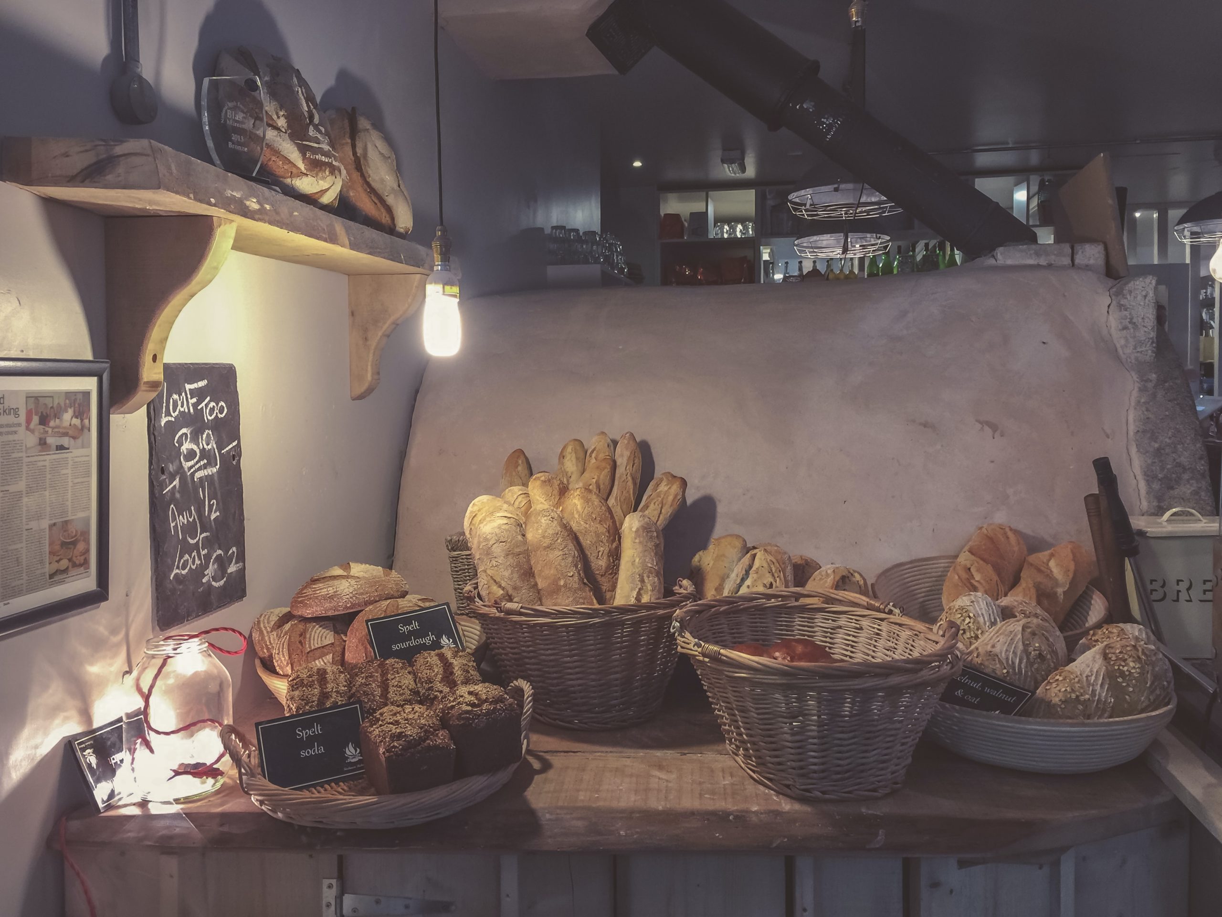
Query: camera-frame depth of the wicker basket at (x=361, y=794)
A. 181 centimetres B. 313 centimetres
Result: A. 181 centimetres
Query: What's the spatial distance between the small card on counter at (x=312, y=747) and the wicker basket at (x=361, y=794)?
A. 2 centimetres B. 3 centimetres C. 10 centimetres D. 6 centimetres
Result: C. 10 centimetres
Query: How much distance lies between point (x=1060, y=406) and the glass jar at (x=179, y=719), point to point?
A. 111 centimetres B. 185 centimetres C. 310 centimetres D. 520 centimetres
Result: B. 185 centimetres
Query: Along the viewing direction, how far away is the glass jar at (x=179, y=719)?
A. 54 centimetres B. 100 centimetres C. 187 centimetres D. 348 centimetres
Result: C. 187 centimetres
